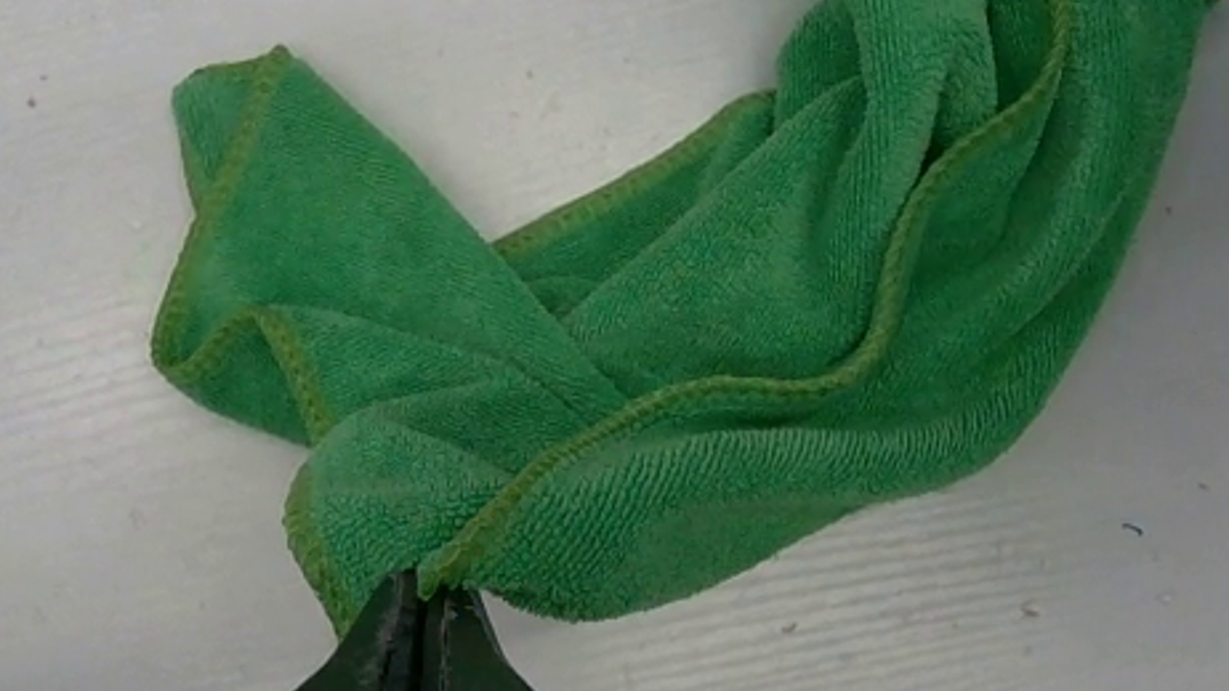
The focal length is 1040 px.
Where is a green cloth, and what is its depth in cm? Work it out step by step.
Position in the image: (825, 304)
Edges: (236, 417), (1200, 26)
Size in pixels = √((1200 - 236)² + (417 - 26)²) = 1040 px
True size ≈ 22.6 cm
Distance = focal length · true size / size in pixels = 1040 · 22.6 / 1040 = 22.6 cm
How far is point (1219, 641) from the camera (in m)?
0.24
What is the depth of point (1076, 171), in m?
0.21
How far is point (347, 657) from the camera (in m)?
0.11
